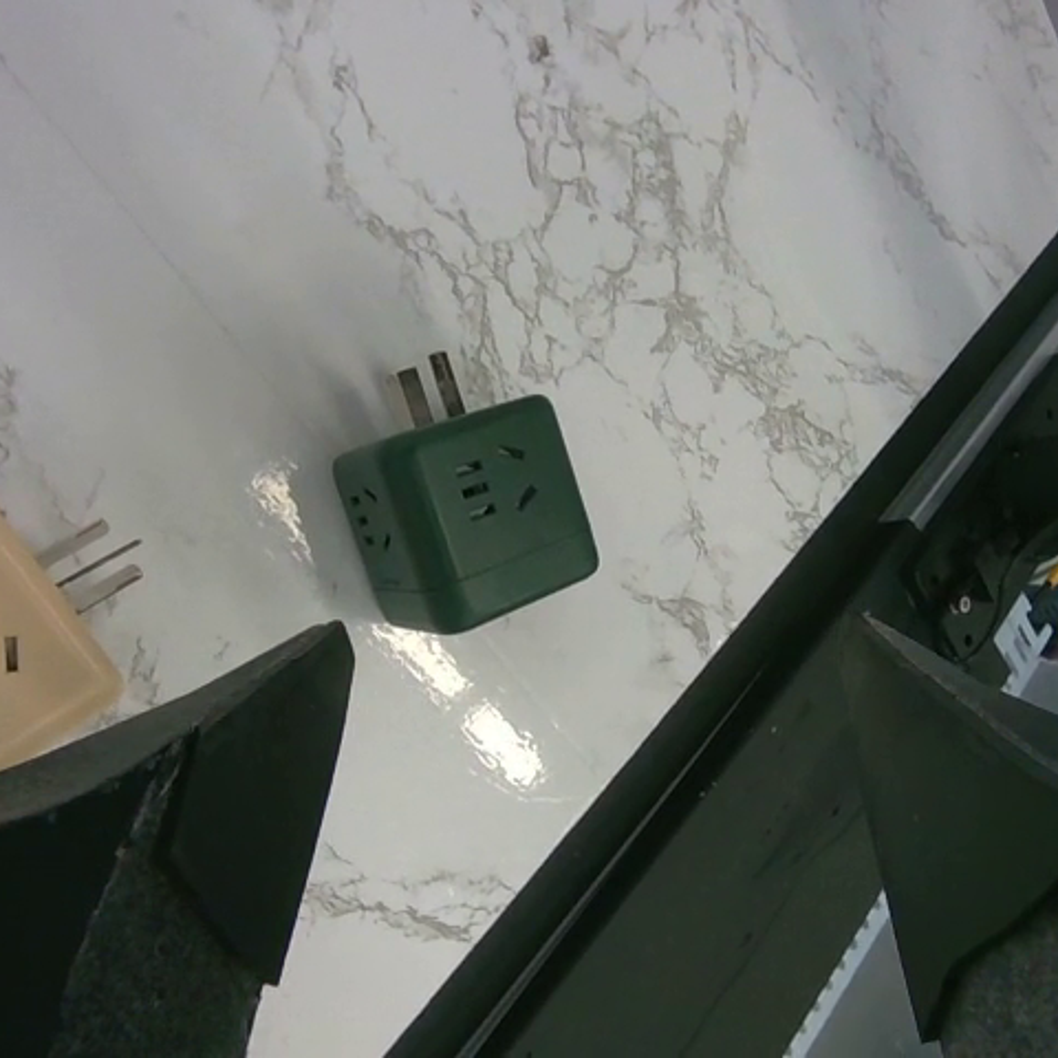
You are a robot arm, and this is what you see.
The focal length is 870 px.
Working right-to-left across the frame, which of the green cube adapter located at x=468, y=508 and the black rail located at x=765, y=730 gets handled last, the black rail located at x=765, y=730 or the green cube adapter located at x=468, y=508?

the green cube adapter

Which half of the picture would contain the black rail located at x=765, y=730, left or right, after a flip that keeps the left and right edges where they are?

right

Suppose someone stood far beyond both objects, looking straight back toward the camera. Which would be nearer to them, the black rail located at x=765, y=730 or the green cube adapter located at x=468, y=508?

the black rail

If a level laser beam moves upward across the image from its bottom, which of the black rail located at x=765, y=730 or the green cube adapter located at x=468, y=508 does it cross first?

the black rail

